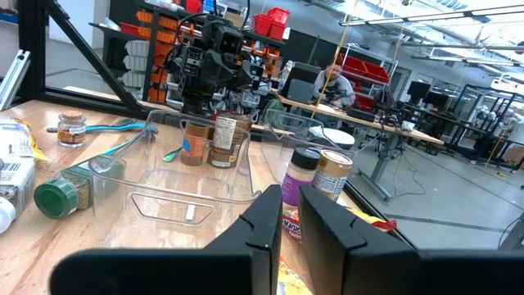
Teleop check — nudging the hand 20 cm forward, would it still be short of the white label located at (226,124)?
yep
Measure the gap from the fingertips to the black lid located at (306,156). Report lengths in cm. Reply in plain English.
Distance is 31.7 cm.
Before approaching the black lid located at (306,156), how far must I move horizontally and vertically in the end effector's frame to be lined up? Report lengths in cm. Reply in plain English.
Aligning the claw with the black lid located at (306,156) in gripper coordinates takes 5.7 cm right and 10.4 cm down.
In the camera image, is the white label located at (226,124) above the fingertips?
Yep.
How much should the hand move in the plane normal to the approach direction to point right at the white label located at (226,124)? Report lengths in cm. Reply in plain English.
The gripper should go 8.5 cm left and 8.2 cm down.
